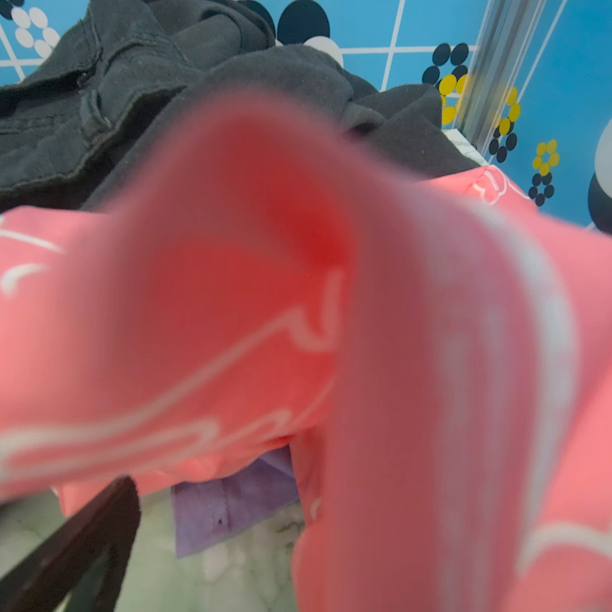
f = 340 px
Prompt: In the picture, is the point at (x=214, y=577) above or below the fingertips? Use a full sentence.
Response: In the picture, the point at (x=214, y=577) is below the fingertips.

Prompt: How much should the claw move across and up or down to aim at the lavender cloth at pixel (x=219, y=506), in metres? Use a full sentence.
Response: Aiming the tool tip at the lavender cloth at pixel (x=219, y=506) without moving forward requires 0.036 meters to the left and 0.063 meters down.

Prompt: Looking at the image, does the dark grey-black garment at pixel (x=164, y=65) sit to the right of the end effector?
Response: no

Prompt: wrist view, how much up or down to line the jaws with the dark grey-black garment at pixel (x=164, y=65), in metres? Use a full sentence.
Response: Looking through the wrist camera, the vertical separation between the gripper's forward line and the dark grey-black garment at pixel (x=164, y=65) is 0.105 meters up.

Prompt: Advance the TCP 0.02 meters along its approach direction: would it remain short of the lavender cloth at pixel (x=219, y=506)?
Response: yes

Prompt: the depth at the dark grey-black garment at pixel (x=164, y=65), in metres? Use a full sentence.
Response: The dark grey-black garment at pixel (x=164, y=65) sits 0.150 meters from the camera.

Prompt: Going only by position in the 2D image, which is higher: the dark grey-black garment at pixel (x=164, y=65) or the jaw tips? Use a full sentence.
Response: The dark grey-black garment at pixel (x=164, y=65) is higher in the 2D image.

